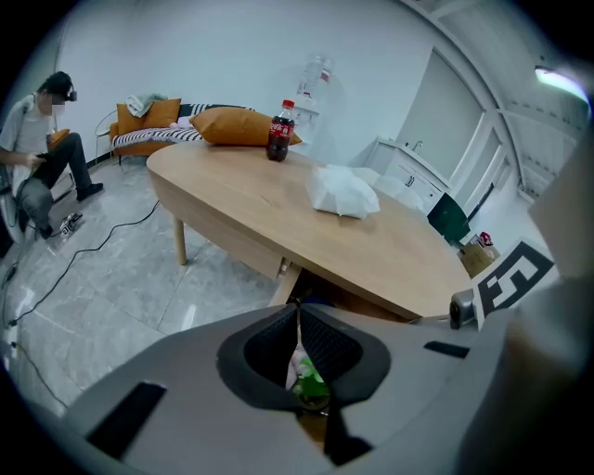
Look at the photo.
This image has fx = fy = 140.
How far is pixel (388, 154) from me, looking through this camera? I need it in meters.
It's 1.132 m away.

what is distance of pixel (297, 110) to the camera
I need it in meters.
0.980 m.

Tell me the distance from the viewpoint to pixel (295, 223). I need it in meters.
Approximately 0.174 m.

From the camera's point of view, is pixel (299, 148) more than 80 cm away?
Yes.

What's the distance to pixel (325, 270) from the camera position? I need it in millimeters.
136 mm, roughly.

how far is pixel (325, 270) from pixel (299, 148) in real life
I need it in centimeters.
Roughly 138.3 cm in a straight line.

